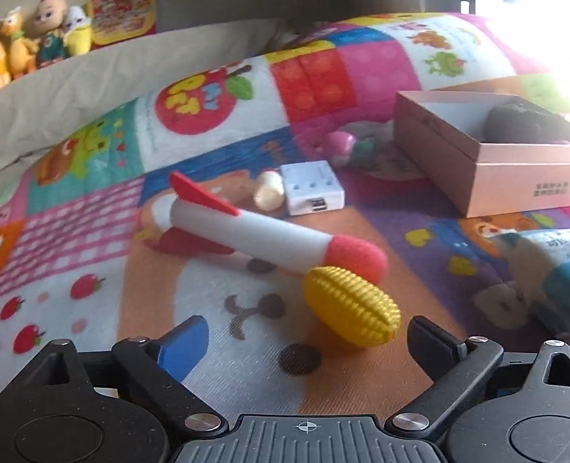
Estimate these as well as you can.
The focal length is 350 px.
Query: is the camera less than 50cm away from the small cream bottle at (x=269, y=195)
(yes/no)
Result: yes
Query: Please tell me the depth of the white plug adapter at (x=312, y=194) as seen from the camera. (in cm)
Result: approximately 29.8cm
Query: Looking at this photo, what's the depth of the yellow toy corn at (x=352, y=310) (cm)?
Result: approximately 16.7cm
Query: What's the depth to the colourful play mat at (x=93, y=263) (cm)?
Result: approximately 27.3cm
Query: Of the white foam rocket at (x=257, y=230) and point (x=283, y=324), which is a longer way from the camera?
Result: the white foam rocket at (x=257, y=230)
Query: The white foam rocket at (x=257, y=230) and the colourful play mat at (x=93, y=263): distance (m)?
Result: approximately 0.155m
